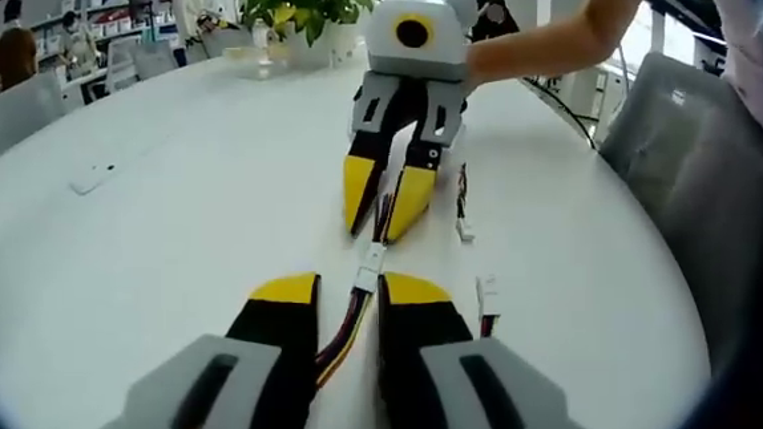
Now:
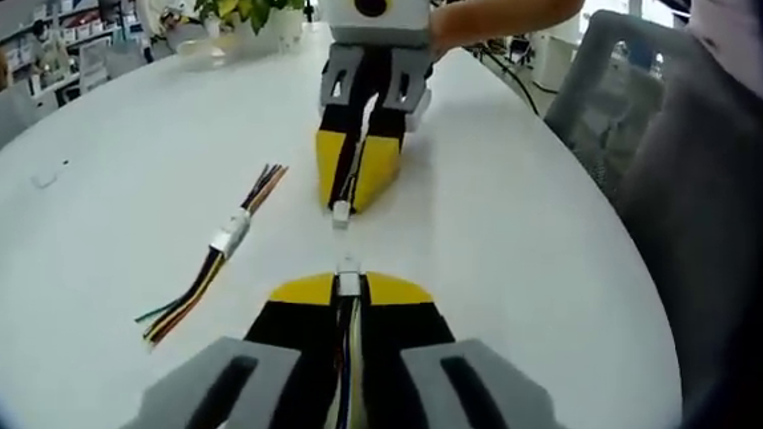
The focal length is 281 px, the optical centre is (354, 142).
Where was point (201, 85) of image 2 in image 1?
[256, 94]
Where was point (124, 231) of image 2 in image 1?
[212, 263]
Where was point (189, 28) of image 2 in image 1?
[227, 33]
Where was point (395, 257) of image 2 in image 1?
[521, 280]
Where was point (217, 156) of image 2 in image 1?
[308, 177]
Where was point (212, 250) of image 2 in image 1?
[349, 288]
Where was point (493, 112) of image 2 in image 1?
[557, 143]
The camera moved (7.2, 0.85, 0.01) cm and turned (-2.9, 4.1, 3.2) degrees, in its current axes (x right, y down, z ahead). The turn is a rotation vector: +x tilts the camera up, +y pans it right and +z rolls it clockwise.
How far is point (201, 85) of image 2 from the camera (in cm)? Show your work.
Match in image 1: (256, 94)
Lens distortion: too large to triangulate
Depth ≈ 47.7 cm
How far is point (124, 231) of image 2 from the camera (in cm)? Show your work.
Match in image 1: (212, 263)
Lens distortion: too large to triangulate
Depth ≈ 14.5 cm
